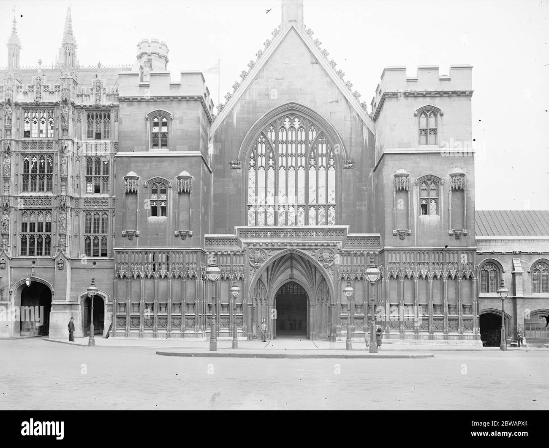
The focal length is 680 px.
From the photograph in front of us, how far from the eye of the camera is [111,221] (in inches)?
1683

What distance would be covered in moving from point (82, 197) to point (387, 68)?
2047cm

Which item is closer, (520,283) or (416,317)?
(416,317)

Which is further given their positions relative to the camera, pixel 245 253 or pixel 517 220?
pixel 517 220

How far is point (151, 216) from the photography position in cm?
3834

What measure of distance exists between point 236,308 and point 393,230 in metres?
9.92

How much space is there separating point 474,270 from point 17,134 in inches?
1147

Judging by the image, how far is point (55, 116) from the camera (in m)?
43.4

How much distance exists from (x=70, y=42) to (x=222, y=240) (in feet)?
58.9

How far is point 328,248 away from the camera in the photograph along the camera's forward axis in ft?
127

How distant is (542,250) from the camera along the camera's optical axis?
4406 centimetres

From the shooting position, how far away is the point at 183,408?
42.8 feet

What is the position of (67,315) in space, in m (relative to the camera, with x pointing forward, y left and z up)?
(41.56, 12.64, -5.60)

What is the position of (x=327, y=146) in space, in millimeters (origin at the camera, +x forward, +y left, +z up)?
(40875, -3188, 4649)

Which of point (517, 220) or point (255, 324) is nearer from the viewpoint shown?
point (255, 324)

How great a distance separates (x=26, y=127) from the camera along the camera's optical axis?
143ft

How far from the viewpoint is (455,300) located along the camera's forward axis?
36.9 m

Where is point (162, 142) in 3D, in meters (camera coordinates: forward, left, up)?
(39.03, 6.42, 4.68)

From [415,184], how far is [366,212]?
3982 mm
